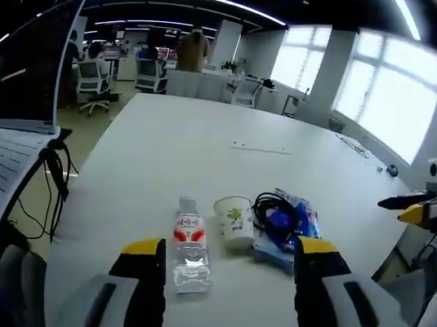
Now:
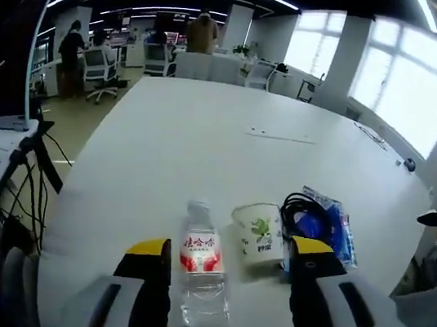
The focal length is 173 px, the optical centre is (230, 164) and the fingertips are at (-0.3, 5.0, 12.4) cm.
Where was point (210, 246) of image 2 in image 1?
[196, 224]
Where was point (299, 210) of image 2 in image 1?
[270, 207]
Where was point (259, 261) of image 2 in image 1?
[233, 238]
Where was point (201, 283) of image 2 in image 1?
[189, 256]
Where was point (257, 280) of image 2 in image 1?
[236, 258]
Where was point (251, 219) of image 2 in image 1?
[227, 208]
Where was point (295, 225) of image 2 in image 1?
[266, 219]
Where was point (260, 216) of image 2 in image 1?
[234, 206]
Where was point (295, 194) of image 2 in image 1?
[266, 193]
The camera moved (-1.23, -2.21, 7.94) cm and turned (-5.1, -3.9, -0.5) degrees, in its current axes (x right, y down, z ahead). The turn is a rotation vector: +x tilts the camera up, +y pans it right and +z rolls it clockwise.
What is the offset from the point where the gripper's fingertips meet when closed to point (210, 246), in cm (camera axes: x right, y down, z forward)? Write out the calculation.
In image 1: (196, 224)
Lens distortion: small
Corrected for the turn = (196, 224) rotated by (5.1, 3.9, 0.5) degrees = (208, 206)
Shift in y = 206 - 246 = -40 px
Pixels from centre = 206 - 164 = 42 px
Depth = (focal length · move down - pixels from centre · move ahead) / shift = (173 · (-2.21) - 42 · 7.94) / (-40) = (-382.33 - 333.48) / (-40) = -715.81 / (-40) = 17.9 cm
Right of the camera ≈ -2.3 cm
Down from the camera ≈ 9.2 cm
From the fingertips = (right, down, depth) - fingertips = (-2.3, 9.2, 17.9) - (-0.3, 5.0, 12.4) = (-2.0, 4.2, 5.5) cm
Between the fingers? no
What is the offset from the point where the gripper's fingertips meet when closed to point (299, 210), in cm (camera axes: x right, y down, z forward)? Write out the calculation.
In image 1: (270, 207)
Lens distortion: too large to triangulate
Depth ≈ 30.4 cm
Right of the camera ≈ 13.2 cm
Down from the camera ≈ 8.8 cm
From the fingertips = (right, down, depth) - fingertips = (13.2, 8.8, 30.4) - (-0.3, 5.0, 12.4) = (13.5, 3.8, 18.0) cm
Between the fingers? no
